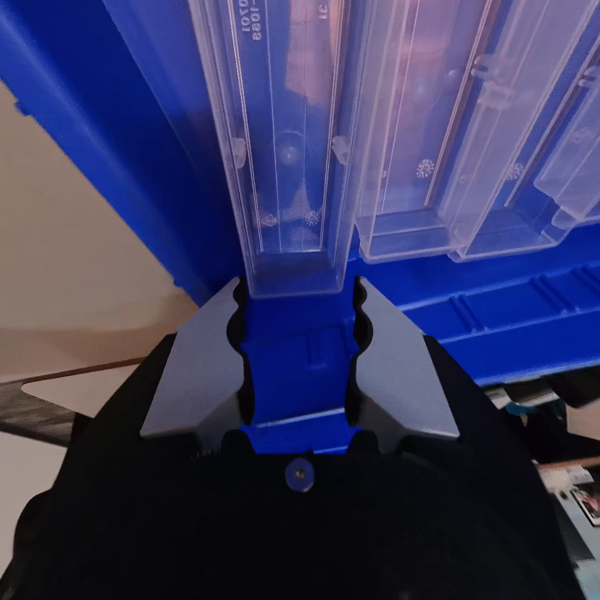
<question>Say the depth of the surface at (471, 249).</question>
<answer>14.7 cm</answer>
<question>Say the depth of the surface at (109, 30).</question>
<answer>8.9 cm</answer>
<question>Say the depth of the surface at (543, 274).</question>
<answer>14.9 cm</answer>
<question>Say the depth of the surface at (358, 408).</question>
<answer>7.2 cm</answer>
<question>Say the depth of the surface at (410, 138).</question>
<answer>13.4 cm</answer>
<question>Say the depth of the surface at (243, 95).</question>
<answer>10.9 cm</answer>
